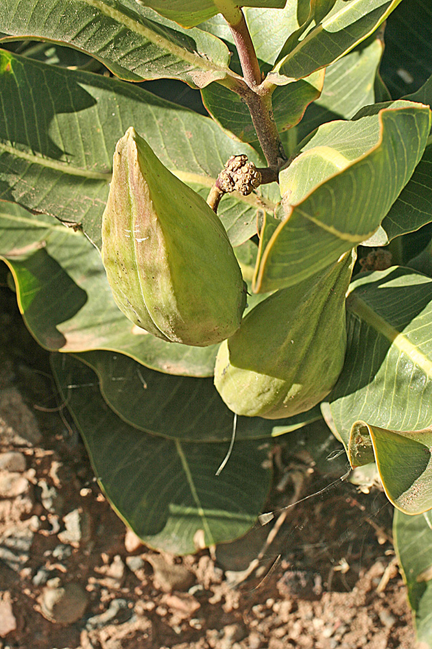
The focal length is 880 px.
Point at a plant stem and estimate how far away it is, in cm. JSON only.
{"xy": [256, 93], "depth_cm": 35.6}
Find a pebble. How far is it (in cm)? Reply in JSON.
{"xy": [63, 601], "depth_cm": 52.0}
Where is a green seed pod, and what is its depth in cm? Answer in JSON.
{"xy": [168, 252], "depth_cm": 32.4}
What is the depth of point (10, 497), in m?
0.519
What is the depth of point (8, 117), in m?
0.409
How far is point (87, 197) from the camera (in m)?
0.417
